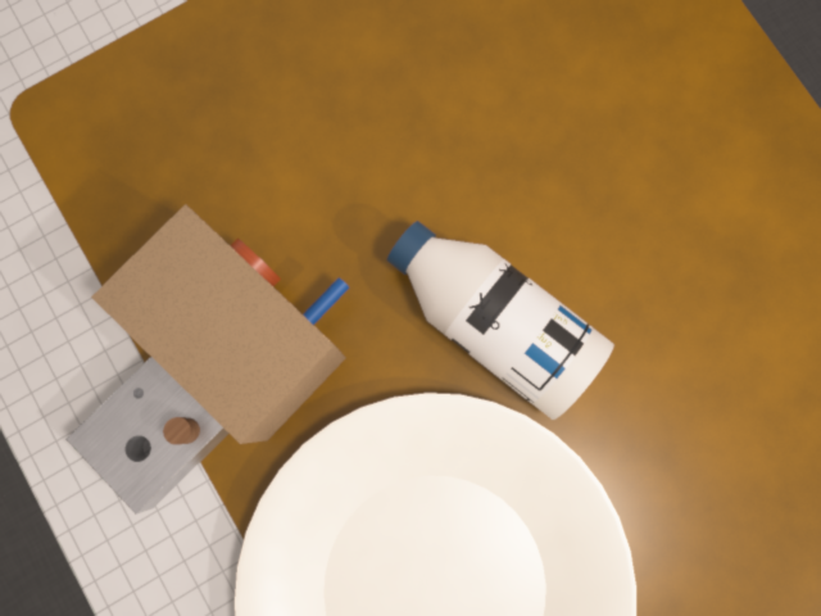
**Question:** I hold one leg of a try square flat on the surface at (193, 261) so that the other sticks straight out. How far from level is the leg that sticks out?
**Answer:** 90 deg

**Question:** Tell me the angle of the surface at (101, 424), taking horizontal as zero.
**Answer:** 0 deg

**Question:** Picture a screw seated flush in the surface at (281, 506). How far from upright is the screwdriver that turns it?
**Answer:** 20 deg

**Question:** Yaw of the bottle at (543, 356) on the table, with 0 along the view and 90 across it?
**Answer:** 52 deg

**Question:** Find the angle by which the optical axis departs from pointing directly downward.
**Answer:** 9 deg

